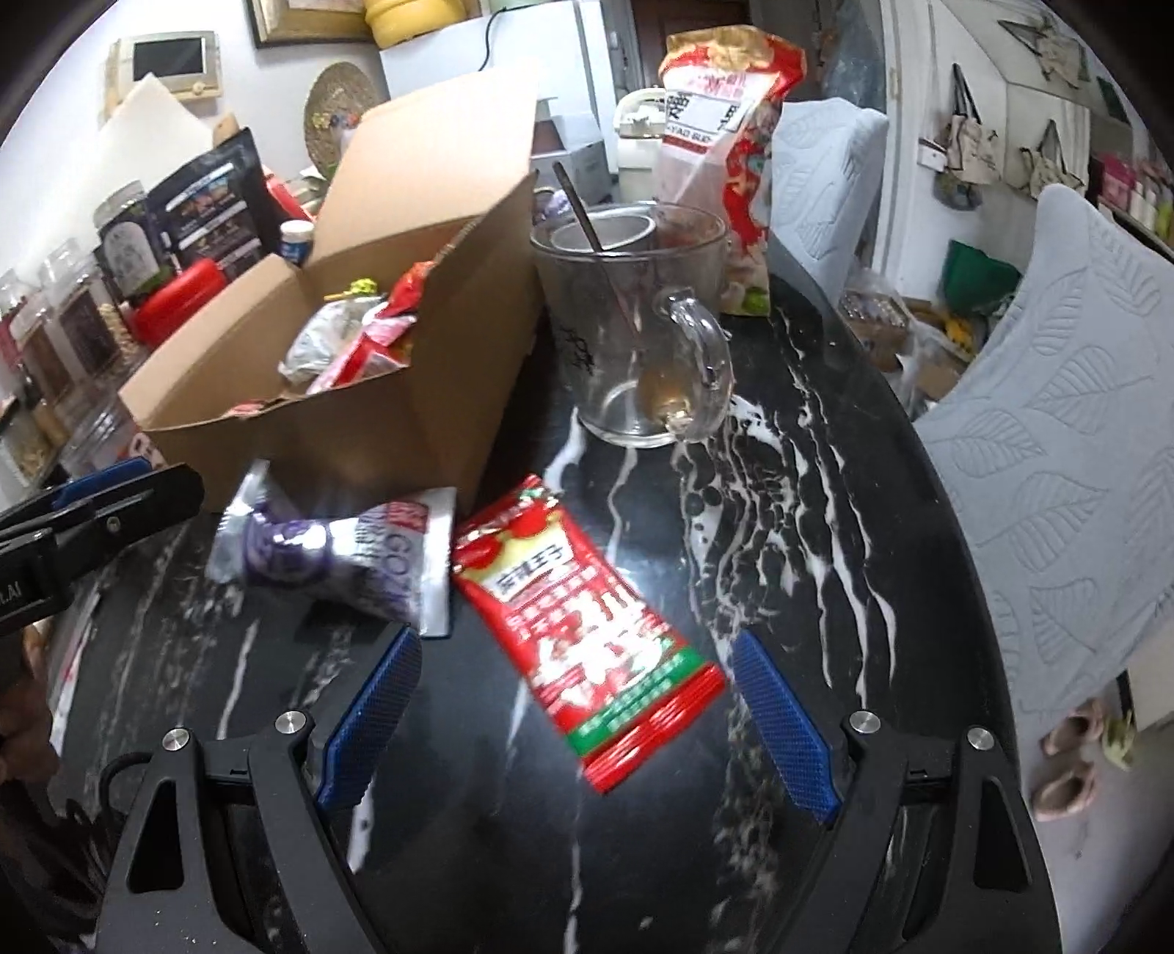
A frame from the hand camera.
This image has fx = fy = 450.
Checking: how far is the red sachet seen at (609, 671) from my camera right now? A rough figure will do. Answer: I'd say 15 centimetres.
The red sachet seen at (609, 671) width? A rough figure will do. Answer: That'd be about 5 centimetres.
